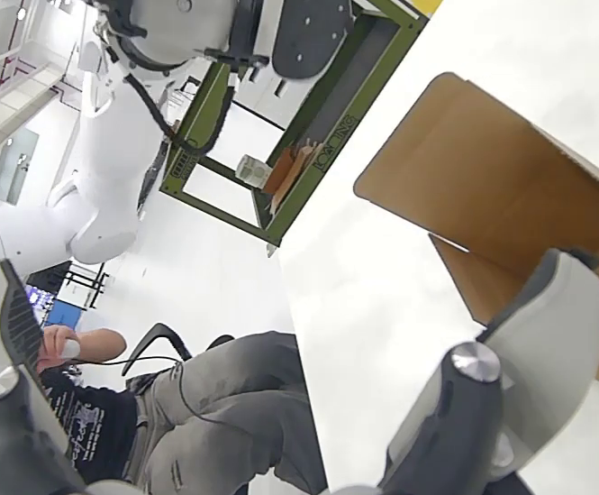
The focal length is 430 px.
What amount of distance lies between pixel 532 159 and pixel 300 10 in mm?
161

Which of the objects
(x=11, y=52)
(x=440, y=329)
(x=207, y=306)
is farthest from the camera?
(x=11, y=52)

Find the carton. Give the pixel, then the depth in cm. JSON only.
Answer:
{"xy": [549, 209], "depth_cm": 28.1}

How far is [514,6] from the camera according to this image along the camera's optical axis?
43.2 centimetres

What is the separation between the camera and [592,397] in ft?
0.879

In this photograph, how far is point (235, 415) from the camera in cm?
86.6

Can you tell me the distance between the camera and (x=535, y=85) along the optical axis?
0.381 m

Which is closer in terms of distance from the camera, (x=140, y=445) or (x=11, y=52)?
(x=140, y=445)

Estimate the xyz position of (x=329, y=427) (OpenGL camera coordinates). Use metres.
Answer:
(0.030, -0.192, -0.474)

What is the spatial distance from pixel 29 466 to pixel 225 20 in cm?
23.7

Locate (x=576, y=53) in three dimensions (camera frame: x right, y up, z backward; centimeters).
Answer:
(22.7, 16.0, -35.5)

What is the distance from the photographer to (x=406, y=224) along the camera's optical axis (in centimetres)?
47.1

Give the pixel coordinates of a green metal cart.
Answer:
(335, 145)

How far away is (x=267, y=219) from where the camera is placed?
1.220 metres

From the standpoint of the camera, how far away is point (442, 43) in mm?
517

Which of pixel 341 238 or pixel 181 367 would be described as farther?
pixel 181 367

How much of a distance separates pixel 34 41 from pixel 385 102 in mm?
6540

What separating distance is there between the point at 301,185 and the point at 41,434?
3.489ft

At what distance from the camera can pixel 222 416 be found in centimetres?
87.5
